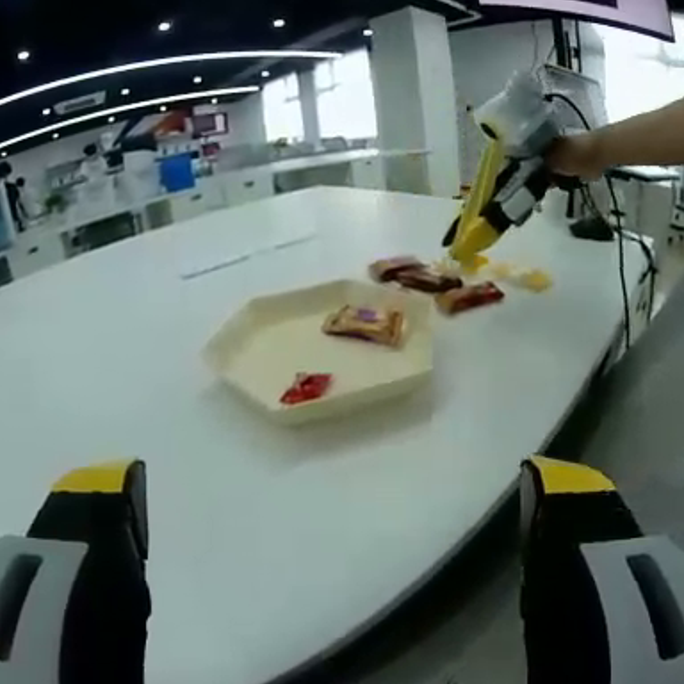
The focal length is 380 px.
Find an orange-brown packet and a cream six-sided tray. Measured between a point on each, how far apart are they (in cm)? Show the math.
Orange-brown packet: at (366, 325), depth ≈ 36.2 cm
Cream six-sided tray: at (264, 335), depth ≈ 39.1 cm
Difference in the image plane ≈ 10.5 cm
Depth difference = 39.1 - 36.2 = 2.9 cm
Total distance = √(difference in the image plane² + depth difference²) = √(10.5² + 2.9²) = 10.9 cm
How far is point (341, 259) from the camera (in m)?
0.611
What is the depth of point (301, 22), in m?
3.887
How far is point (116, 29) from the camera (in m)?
2.837
